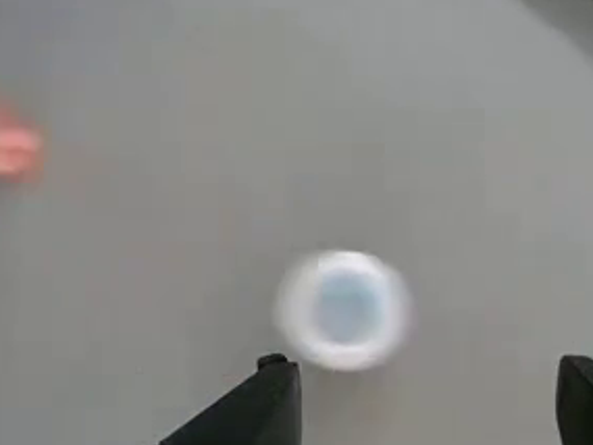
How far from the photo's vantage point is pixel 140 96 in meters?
0.259

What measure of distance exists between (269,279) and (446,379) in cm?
7.1

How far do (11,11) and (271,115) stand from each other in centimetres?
10.5

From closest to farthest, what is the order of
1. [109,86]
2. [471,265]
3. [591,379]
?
[591,379]
[471,265]
[109,86]

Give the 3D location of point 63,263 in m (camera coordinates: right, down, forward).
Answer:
(-0.081, 0.015, 0.250)

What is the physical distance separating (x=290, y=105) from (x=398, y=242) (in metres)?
0.064

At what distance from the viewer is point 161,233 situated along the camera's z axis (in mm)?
248

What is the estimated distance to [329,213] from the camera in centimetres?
24.3

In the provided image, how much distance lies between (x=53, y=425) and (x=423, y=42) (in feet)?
0.620

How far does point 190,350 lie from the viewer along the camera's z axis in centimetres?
23.9

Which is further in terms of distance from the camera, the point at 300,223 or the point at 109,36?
the point at 109,36

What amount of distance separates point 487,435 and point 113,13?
0.670 feet

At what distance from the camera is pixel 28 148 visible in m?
0.258

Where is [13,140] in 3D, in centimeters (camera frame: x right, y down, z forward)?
(-9.7, -2.8, 25.0)

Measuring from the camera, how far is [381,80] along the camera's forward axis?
251 mm

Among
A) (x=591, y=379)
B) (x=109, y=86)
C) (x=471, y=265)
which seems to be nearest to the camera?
(x=591, y=379)

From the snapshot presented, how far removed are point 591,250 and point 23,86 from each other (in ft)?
0.701

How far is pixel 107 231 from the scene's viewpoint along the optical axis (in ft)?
0.823

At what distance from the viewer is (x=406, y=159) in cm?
24.4

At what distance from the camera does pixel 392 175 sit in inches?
9.57

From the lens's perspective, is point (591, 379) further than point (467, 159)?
No

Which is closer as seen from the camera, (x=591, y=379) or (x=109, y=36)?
(x=591, y=379)

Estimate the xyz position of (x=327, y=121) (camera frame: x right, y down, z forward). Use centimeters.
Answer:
(1.2, -3.6, 25.0)
